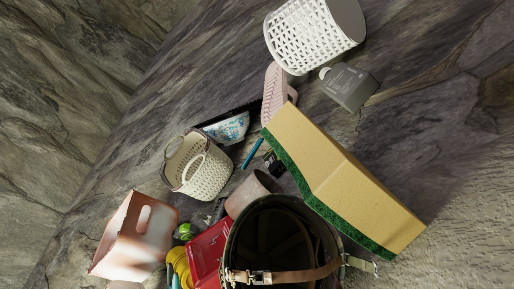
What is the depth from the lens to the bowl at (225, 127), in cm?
108.9
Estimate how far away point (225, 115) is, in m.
1.130
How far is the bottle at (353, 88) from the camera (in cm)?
84.2
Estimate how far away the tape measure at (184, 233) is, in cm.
98.9
